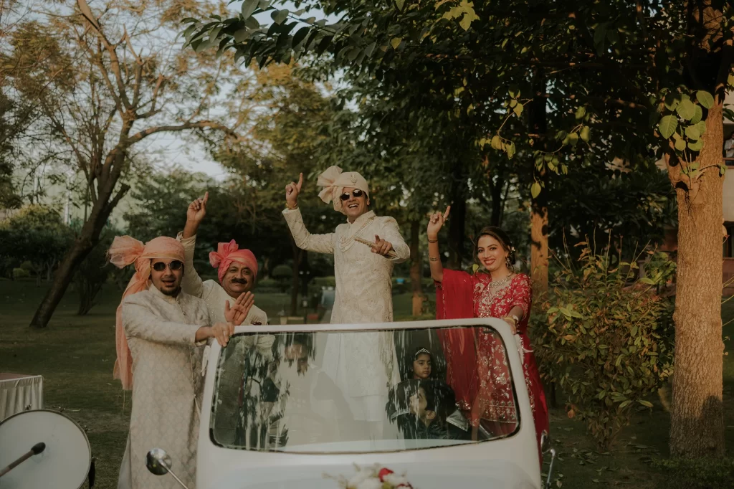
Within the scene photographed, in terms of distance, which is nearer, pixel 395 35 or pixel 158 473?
pixel 158 473

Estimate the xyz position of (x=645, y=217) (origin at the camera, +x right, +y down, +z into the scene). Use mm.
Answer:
(7747, -748, 22938)

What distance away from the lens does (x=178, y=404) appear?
4570 mm

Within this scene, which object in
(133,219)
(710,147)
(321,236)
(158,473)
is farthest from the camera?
(133,219)

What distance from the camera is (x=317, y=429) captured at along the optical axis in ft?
10.9

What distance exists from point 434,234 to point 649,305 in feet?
13.3

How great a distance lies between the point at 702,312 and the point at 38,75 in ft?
57.9

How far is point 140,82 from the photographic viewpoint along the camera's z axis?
896 inches

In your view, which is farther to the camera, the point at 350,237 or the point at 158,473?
the point at 350,237

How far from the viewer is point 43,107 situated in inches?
800

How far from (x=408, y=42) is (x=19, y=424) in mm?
5470

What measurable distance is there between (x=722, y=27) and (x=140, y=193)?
4849 cm

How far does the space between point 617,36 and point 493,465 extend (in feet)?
12.4

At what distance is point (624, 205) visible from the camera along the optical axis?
23047mm

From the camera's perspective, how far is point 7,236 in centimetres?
4094

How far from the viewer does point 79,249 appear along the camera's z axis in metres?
24.0

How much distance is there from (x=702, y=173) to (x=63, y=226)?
36470 millimetres

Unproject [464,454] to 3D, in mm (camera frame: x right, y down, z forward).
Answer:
(386, 837, 3279)

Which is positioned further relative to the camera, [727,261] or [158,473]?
[727,261]

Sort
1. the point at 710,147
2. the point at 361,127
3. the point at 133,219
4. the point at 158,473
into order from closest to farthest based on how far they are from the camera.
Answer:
the point at 158,473, the point at 710,147, the point at 361,127, the point at 133,219

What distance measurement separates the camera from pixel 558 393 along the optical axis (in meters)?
12.7

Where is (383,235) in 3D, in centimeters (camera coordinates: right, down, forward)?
(11, -6, 553)

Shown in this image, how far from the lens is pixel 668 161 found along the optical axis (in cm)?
751
